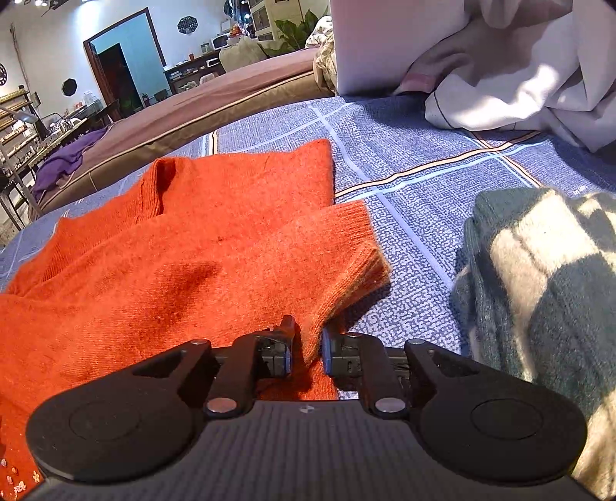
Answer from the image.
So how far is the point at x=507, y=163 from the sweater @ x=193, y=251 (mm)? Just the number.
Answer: 302
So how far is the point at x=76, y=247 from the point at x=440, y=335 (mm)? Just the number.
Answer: 357
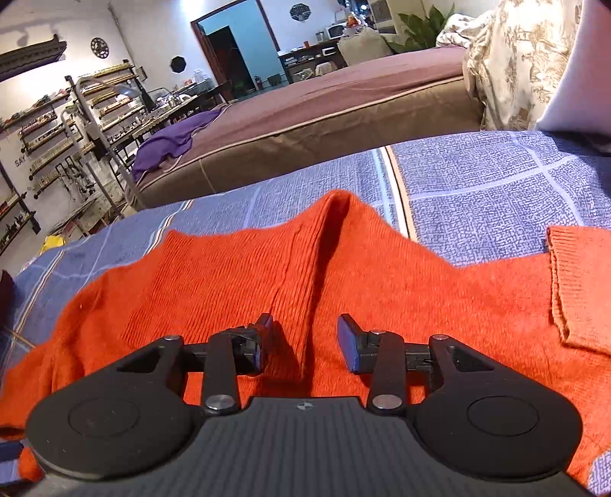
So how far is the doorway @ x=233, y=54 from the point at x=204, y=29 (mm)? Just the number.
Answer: 741
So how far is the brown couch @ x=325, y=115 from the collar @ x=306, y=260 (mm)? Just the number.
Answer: 597
